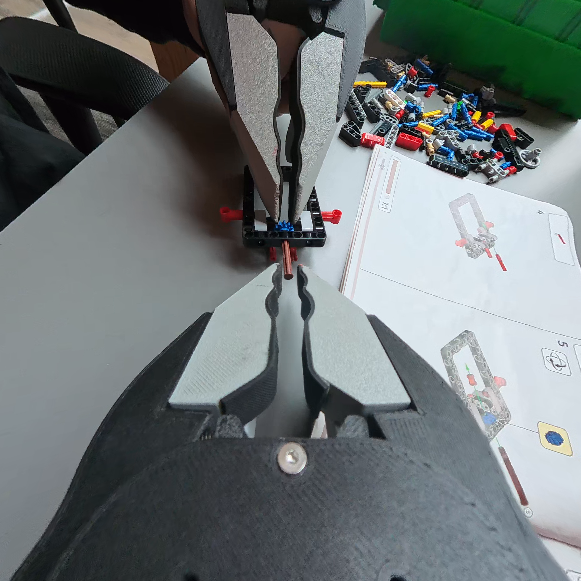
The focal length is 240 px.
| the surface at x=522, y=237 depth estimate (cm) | 22 |
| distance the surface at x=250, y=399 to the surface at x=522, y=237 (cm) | 27 |
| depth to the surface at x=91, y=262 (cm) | 17 |
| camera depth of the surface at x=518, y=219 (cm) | 22 |
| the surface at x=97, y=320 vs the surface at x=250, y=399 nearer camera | surface at x=250, y=399 |
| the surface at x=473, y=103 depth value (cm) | 28 |
